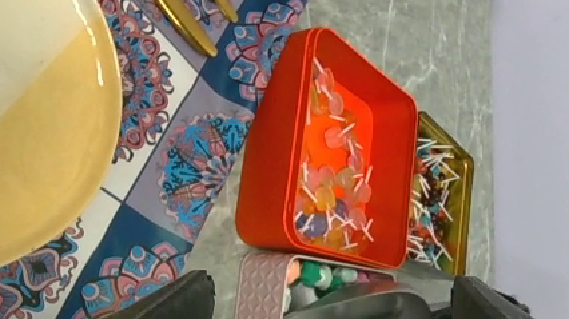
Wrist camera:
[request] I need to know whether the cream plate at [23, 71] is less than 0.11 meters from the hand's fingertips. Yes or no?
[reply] no
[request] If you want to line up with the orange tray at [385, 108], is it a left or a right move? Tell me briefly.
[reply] Right!
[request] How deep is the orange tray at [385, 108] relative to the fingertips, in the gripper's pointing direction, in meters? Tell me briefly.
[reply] Still 0.379 meters.
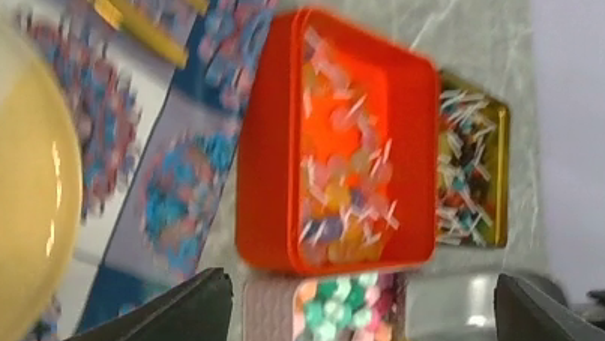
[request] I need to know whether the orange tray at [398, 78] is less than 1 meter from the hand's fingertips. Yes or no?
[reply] yes
